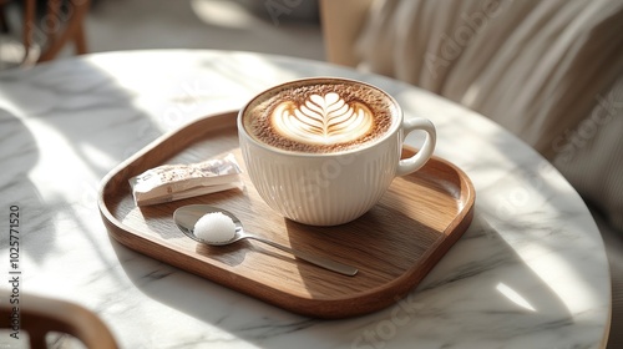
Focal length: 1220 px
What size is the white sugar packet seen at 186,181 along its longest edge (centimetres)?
Roughly 7.7 centimetres
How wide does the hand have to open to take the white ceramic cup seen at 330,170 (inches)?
Roughly 3.7 inches
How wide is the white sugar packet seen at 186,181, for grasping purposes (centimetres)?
Roughly 2.3 centimetres
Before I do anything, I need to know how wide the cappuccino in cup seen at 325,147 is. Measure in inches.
Roughly 3.8 inches
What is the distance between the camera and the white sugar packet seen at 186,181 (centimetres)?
Roughly 84.4 centimetres
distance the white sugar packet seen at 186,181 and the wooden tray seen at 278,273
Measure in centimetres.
Roughly 11.0 centimetres
